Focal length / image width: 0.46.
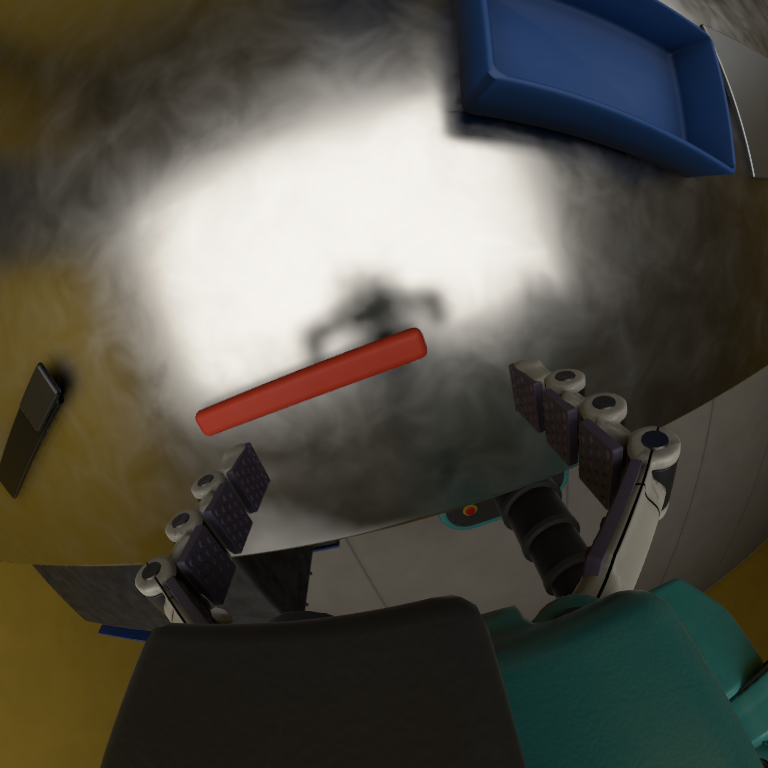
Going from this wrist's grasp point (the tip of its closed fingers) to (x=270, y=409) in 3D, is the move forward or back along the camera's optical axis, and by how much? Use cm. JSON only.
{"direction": "forward", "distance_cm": 8.8}

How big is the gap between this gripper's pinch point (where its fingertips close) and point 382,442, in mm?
119

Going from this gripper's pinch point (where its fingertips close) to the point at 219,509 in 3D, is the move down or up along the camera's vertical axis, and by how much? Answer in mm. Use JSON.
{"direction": "down", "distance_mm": 25}

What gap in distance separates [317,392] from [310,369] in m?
0.02

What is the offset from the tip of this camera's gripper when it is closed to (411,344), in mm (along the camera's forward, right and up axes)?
(76, 18, 44)

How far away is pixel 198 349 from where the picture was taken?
231 mm

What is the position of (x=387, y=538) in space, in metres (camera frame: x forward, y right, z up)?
(1.418, 0.015, -0.666)

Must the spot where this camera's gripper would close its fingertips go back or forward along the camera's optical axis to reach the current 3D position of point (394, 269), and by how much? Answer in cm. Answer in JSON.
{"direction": "forward", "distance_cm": 7.1}

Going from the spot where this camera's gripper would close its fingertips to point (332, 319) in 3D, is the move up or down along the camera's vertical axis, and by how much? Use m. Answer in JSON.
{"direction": "up", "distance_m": 0.061}

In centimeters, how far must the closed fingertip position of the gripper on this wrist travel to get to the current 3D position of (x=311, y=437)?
12.6

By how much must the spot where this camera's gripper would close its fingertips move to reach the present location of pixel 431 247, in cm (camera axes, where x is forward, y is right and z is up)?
(6.6, 3.1, 10.7)

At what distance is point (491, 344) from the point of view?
0.24 meters

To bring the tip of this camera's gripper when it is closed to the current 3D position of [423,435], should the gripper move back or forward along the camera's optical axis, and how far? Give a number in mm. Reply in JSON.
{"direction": "forward", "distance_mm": 116}

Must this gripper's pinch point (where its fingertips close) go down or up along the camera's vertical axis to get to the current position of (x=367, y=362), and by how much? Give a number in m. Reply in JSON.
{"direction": "up", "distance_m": 0.032}

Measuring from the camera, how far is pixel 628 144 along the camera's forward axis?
0.550ft

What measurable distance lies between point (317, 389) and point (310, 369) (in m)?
0.01

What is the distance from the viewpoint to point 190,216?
196mm

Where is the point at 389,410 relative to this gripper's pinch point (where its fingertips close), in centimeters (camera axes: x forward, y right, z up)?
(10.7, 0.5, -0.1)

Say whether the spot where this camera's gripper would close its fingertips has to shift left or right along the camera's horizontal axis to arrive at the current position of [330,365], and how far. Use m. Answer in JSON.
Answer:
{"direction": "left", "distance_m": 0.034}

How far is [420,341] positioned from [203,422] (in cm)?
16.8
